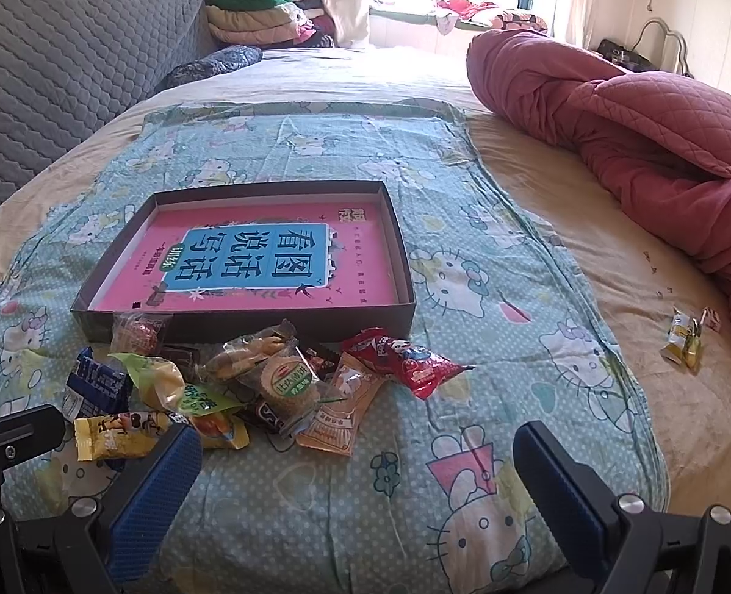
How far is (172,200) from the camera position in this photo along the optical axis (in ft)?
1.41

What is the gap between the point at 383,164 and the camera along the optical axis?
0.56 meters

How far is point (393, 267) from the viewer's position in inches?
14.04

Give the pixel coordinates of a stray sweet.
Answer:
[684,339]

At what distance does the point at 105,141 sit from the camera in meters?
0.65

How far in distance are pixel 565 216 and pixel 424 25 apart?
266.3cm

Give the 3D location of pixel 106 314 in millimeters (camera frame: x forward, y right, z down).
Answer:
(258, -215, 12)

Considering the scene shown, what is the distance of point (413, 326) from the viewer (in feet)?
1.04

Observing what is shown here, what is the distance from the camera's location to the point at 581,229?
0.48m

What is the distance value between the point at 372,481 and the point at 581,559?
166mm

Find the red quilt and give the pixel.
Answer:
(700,160)

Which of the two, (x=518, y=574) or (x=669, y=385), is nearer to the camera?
(x=518, y=574)

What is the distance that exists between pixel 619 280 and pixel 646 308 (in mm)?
53

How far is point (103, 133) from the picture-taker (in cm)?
69.6

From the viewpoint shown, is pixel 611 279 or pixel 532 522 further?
pixel 611 279

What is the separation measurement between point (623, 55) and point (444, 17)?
1.53 metres

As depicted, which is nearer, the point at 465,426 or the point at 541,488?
the point at 541,488

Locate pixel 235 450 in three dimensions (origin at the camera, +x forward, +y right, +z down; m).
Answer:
(0.219, -0.084, 0.099)

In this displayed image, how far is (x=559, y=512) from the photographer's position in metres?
0.08
